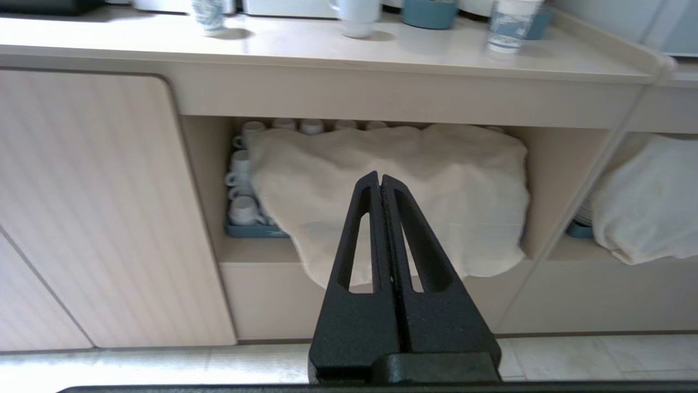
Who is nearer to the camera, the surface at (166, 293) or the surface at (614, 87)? the surface at (614, 87)
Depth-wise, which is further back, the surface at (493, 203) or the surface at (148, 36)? the surface at (493, 203)
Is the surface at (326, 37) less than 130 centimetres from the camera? yes
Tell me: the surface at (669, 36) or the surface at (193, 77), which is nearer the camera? the surface at (193, 77)
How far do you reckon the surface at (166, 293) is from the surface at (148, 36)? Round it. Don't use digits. sixty centimetres
